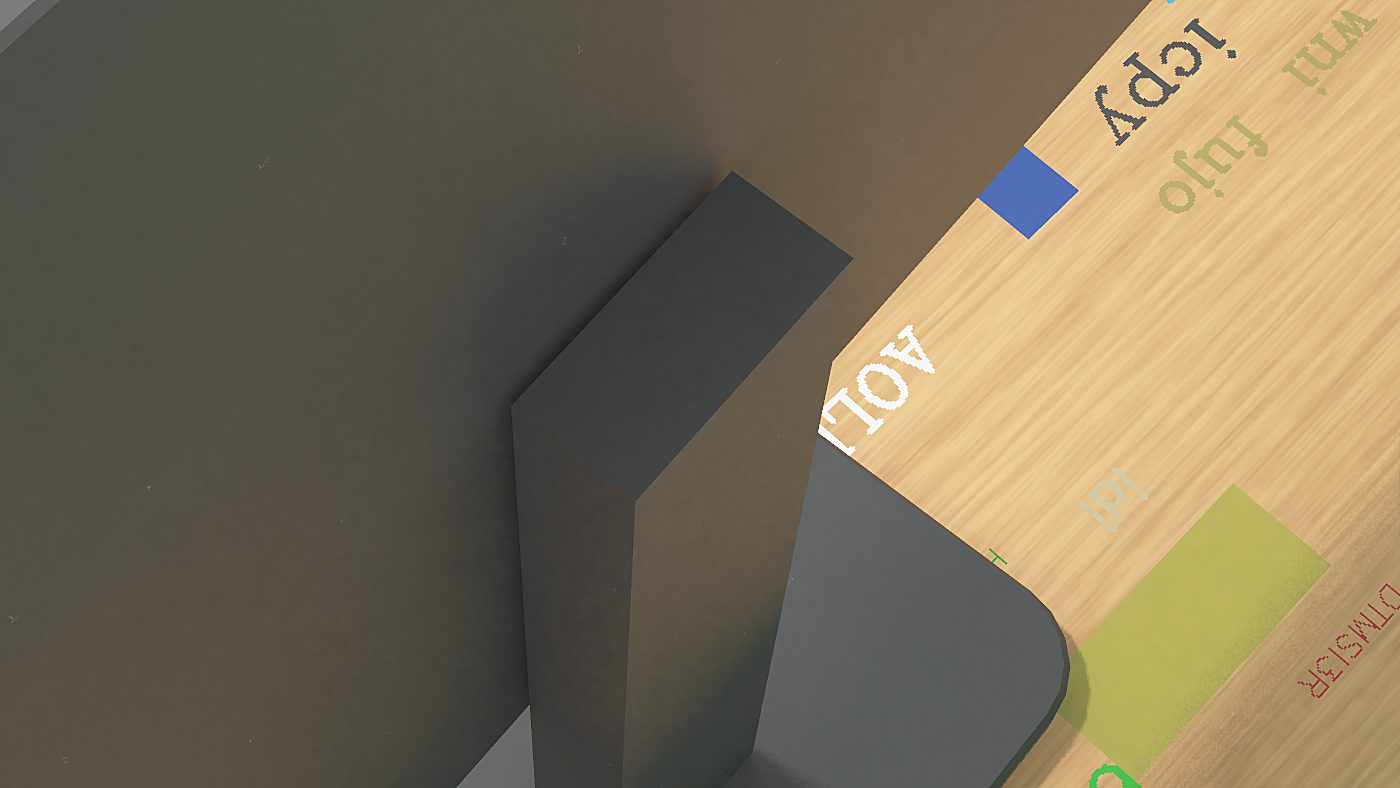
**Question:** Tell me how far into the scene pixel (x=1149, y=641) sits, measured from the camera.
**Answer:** 68.2 centimeters

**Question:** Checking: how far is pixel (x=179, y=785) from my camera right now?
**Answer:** 38.2 centimeters

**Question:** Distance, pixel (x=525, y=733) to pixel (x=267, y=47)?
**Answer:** 41.1 centimeters

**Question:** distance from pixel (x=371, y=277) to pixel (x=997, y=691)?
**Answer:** 37.4 centimeters

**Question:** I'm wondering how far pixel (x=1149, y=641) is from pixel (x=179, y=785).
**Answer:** 35.9 centimeters

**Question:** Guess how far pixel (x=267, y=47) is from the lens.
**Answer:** 26.1 centimeters

